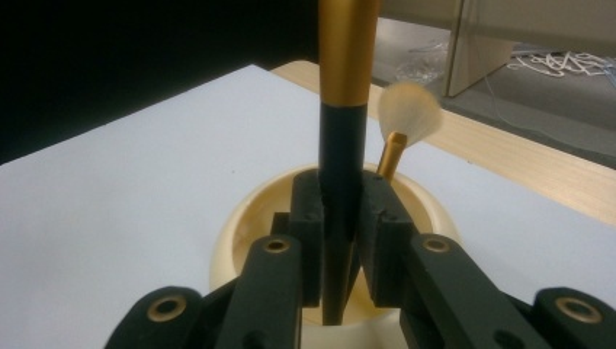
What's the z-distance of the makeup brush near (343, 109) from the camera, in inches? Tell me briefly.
About 2.7 inches.
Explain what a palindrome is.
A palindrome is a word or phrase that reads the same forwards and backwards, such as "level".
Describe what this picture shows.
A black gripper holds a black and gold stick-like item over a cream cup that also contains a brush with pale, fanned bristles.
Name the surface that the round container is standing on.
A white tabletop
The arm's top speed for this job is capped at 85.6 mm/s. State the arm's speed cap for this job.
85.6 mm/s
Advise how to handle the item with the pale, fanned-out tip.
Grip it by its handle or gold part so the soft bristles aren't bent or crushed.
